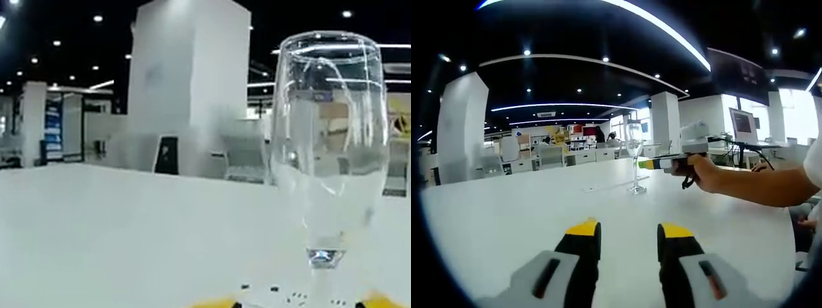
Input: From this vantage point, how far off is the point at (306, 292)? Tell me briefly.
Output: 29.1 cm from the camera.
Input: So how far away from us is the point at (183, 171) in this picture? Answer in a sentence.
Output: The depth is 286.5 cm.
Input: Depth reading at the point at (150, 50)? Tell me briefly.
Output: Looks like 293.4 cm.
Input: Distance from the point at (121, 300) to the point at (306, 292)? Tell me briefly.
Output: Around 21.2 cm, point to point.
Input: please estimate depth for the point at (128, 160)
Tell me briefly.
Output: Depth: 170.5 cm.
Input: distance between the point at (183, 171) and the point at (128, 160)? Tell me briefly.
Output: About 119.4 cm, straight-line.
